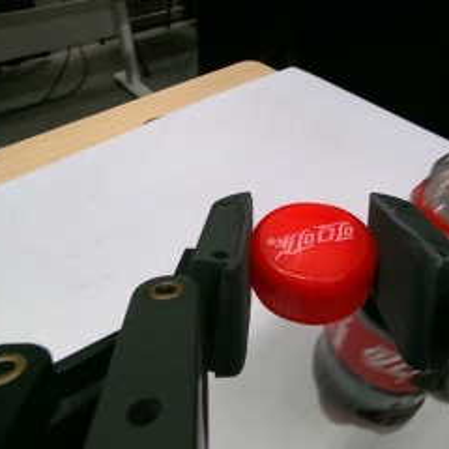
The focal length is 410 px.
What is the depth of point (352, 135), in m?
0.531
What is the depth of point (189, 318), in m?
0.065
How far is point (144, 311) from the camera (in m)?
0.067
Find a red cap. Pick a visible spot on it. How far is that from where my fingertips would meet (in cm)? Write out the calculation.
Where the fingertips would meet: at (318, 231), depth ≈ 11.2 cm
Red cap: at (313, 246), depth ≈ 9.5 cm
Forward = object depth − fingertip depth = 9.5 − 11.2 = -1.7 cm
Right of the fingertips ≈ -0.3 cm
Down from the fingertips ≈ 0.3 cm
Straight-line distance = √(forward² + right² + down²) = √((-1.7)² + (-0.3)² + 0.3²) = 1.8 cm
